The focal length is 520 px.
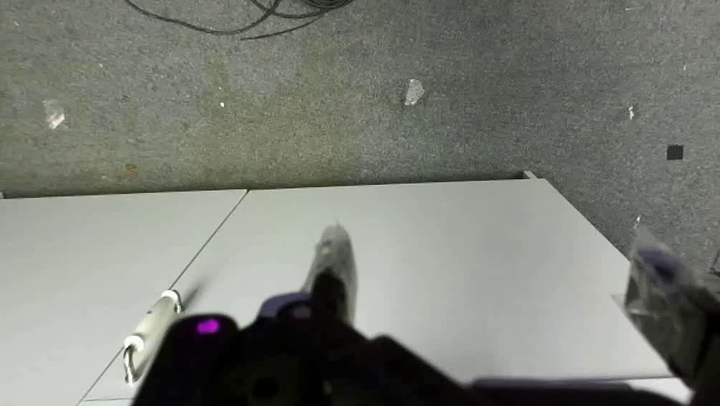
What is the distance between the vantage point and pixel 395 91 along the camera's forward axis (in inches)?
41.15

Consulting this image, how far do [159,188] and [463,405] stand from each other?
1.15m

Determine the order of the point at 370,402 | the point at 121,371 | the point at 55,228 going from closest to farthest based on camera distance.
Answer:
1. the point at 370,402
2. the point at 121,371
3. the point at 55,228

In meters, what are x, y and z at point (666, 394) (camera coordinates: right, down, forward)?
(0.248, 0.155, 0.410)

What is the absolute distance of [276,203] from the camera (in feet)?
3.03

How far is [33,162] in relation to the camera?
1.14 metres

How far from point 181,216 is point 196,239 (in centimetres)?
11.8

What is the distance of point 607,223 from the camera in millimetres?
1114

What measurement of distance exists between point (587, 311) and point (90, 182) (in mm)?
1021

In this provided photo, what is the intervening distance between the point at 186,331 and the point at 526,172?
1.05m

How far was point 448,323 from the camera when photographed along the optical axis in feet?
1.75

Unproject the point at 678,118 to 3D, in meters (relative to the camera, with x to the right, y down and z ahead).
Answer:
(0.642, -0.170, 1.039)

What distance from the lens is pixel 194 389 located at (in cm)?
8.9

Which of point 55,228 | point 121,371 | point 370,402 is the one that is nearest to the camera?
point 370,402

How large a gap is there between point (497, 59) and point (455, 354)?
70.3 cm

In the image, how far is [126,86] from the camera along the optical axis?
107.2 cm

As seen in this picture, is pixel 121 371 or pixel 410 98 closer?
pixel 121 371

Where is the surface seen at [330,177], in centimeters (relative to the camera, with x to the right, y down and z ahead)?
(-6.1, -5.4, 110.6)

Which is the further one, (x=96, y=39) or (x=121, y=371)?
(x=96, y=39)

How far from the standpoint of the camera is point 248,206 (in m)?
0.92

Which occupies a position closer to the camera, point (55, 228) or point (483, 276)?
point (483, 276)

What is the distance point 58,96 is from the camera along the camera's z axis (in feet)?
3.57

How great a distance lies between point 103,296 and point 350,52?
632 millimetres
